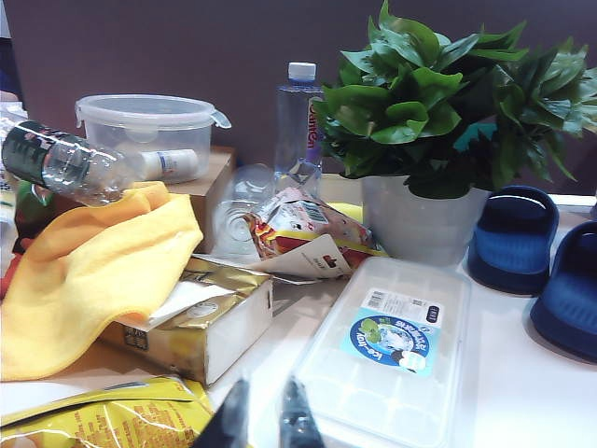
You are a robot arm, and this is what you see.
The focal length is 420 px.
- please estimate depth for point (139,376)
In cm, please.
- about 34 cm
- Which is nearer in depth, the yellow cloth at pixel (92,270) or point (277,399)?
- point (277,399)
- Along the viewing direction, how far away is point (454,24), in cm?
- about 60 cm
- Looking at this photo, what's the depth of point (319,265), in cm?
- about 44 cm
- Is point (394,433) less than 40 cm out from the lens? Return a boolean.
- true
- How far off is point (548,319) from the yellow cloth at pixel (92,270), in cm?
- about 42 cm
